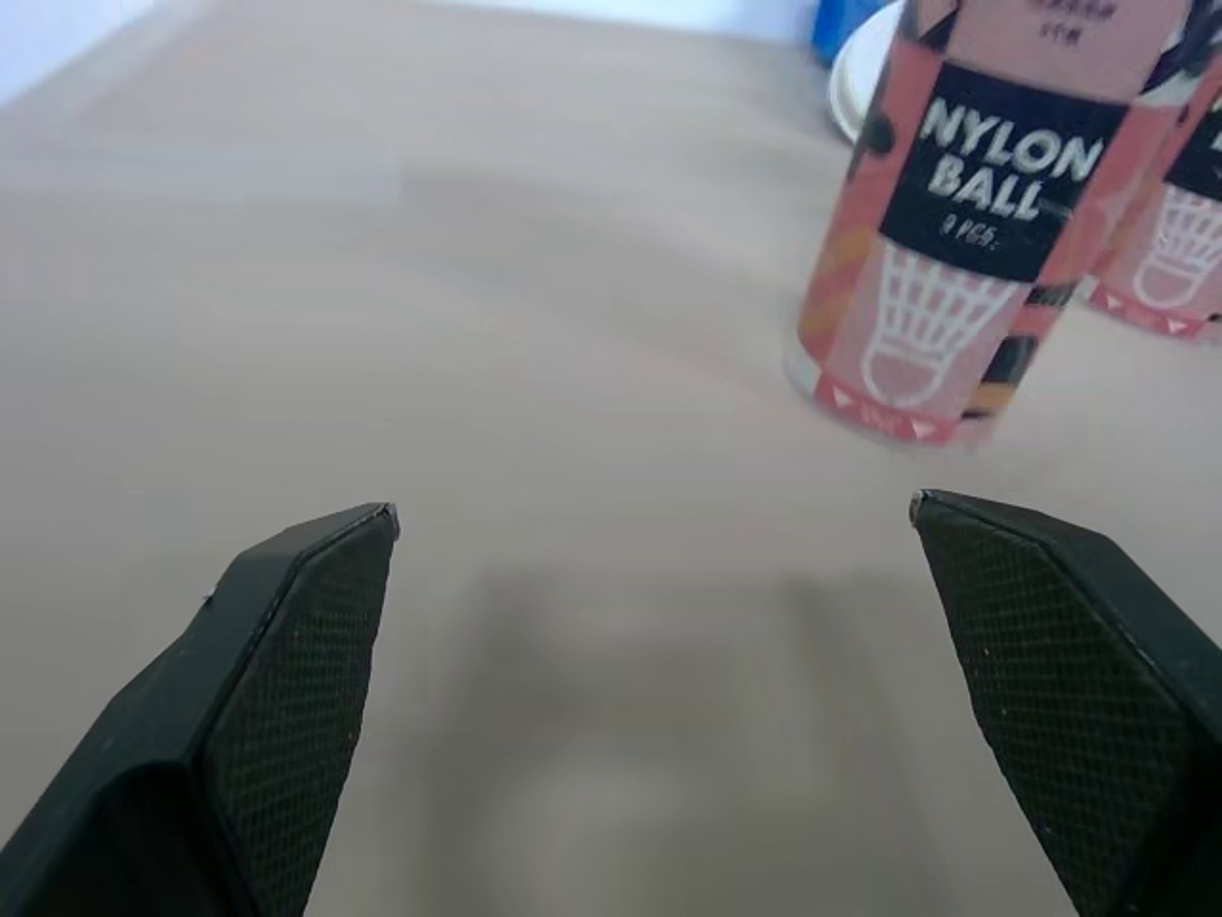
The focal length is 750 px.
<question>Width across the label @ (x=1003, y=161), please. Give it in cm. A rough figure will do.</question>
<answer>4</answer>
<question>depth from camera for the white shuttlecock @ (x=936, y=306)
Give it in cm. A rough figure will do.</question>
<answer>18</answer>
